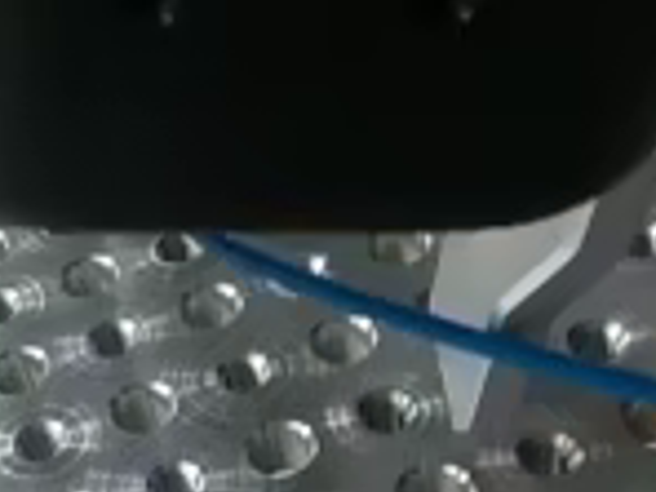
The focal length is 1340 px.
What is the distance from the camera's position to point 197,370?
7.06 inches

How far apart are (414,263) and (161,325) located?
0.118 ft

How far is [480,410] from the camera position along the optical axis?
0.164 m

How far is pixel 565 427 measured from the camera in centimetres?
16.8

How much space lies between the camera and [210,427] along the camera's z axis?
172 mm

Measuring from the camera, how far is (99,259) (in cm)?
19.7

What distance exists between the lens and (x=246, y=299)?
0.189m

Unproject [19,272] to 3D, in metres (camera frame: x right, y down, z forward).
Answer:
(-0.045, 0.004, 0.196)

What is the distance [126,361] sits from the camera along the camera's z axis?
7.15 inches

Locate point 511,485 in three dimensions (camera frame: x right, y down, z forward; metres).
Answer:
(0.021, 0.028, 0.162)

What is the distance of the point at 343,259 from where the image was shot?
0.193 m

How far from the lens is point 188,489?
6.51 inches

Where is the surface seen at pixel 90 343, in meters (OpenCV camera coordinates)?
(-0.033, 0.013, 0.185)
